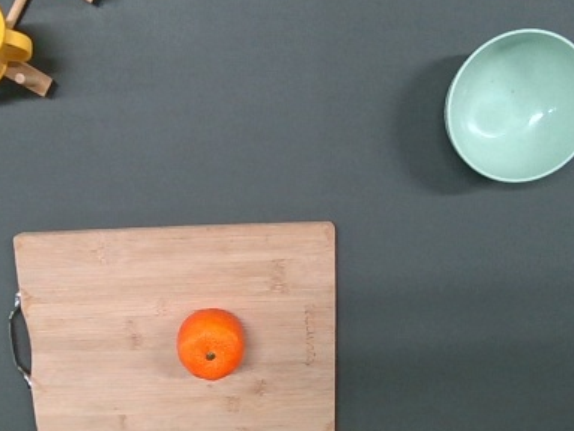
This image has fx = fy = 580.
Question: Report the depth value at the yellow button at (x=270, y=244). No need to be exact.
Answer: Can't see any yellow button

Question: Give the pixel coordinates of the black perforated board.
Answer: Black perforated board not found

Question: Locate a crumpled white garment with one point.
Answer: Not visible

